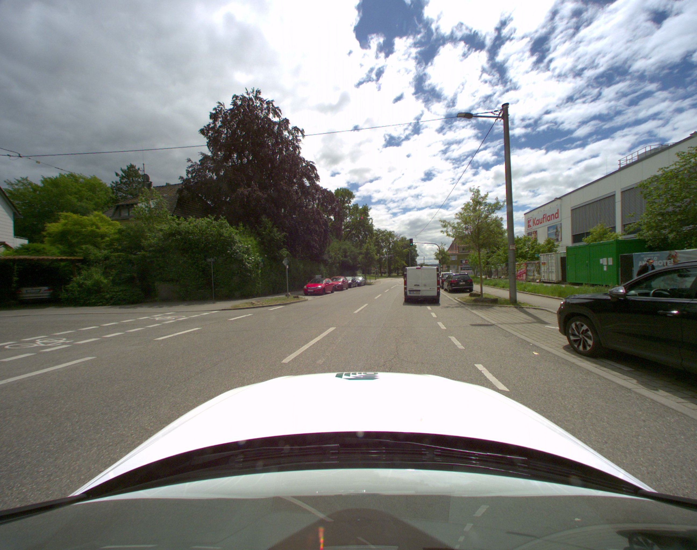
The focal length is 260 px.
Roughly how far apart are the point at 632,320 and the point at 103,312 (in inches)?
747

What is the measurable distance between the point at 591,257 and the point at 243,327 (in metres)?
22.4

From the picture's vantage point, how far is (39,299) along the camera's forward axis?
48.8 feet

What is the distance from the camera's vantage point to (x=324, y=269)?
33.4m

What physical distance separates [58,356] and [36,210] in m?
44.6

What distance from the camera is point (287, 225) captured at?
24.8m

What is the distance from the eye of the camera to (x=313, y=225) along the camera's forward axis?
26.2 meters

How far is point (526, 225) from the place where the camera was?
4755 centimetres

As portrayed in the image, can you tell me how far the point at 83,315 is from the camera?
493 inches

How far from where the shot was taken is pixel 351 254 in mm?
41415

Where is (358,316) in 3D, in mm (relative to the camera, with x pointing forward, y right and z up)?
(9506, 167, -1544)

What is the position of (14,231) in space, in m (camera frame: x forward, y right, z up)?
(23.20, -30.13, 3.69)

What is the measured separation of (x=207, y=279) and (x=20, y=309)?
27.7 ft

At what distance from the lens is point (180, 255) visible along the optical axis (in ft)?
56.3

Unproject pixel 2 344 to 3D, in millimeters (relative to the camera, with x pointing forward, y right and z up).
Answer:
(7122, -9593, -1910)

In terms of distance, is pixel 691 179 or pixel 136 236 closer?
pixel 691 179

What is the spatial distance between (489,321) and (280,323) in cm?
674

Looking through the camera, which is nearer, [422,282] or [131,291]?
[422,282]

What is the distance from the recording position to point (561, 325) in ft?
17.3

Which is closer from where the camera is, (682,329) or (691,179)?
(682,329)

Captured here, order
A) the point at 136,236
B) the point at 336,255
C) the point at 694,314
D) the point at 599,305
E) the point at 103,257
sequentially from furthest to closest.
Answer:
the point at 336,255 → the point at 136,236 → the point at 103,257 → the point at 599,305 → the point at 694,314

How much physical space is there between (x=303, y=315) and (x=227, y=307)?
20.7 feet

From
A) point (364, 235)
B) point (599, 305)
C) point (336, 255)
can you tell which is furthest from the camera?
point (364, 235)
